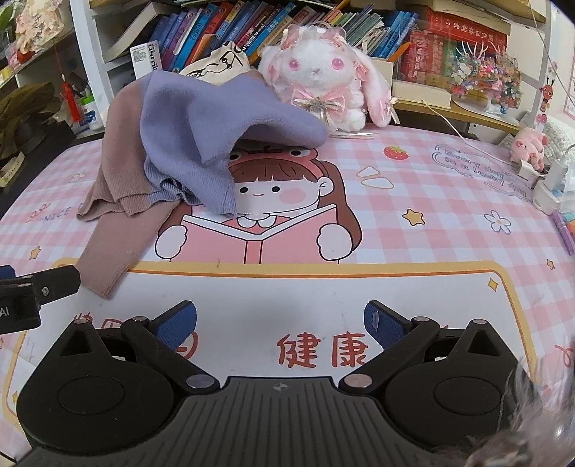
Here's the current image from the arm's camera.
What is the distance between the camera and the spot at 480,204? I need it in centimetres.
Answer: 27.1 centimetres
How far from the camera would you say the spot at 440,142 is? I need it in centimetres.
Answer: 37.9 centimetres
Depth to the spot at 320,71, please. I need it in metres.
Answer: 0.323 metres
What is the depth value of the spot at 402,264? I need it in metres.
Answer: 0.221 metres
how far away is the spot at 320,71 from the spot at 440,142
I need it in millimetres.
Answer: 238 millimetres
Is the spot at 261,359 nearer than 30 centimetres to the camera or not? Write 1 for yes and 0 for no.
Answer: 1
